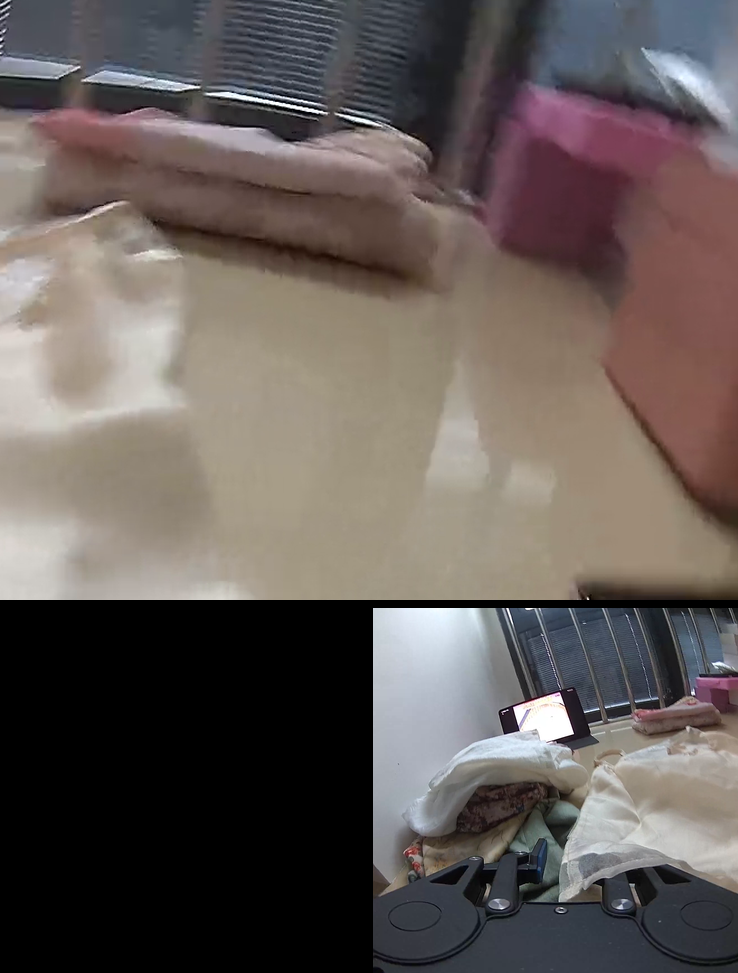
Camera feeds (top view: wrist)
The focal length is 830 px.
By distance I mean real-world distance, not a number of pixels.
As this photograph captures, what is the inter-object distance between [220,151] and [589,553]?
1.105ft

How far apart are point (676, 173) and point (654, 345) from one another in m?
0.09

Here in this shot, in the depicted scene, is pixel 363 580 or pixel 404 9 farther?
pixel 404 9

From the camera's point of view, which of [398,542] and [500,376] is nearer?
[398,542]

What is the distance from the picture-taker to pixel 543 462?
0.31 metres

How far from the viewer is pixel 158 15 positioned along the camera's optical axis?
822mm

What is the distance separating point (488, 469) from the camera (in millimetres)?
293

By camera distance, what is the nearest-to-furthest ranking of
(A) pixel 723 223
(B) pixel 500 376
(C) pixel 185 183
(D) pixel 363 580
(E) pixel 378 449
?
(D) pixel 363 580
(E) pixel 378 449
(A) pixel 723 223
(B) pixel 500 376
(C) pixel 185 183

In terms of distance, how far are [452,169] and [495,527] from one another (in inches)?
23.61

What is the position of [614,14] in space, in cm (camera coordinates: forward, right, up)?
(82.9, 25.8, 31.3)

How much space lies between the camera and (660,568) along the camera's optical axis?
25.1 cm

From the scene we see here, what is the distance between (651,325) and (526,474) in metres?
0.13

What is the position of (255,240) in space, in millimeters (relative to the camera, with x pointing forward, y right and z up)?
(526, -71, 39)

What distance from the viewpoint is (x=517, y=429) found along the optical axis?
0.34 meters

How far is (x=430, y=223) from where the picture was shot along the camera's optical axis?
518 mm

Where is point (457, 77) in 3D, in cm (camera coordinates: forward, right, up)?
(85.9, 9.2, 23.8)

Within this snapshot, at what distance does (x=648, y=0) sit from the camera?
75.9 centimetres

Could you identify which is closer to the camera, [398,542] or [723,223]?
[398,542]

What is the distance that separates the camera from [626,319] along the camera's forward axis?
0.42 meters

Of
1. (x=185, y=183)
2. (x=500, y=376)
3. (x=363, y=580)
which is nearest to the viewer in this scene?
(x=363, y=580)

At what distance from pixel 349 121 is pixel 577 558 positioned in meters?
0.68

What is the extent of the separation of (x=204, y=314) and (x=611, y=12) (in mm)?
639

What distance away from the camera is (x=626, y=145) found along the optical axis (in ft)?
1.81
